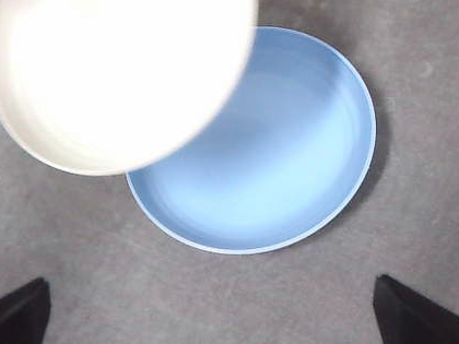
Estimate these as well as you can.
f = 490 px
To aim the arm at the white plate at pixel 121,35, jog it 0.06 m to the left and 0.04 m up.
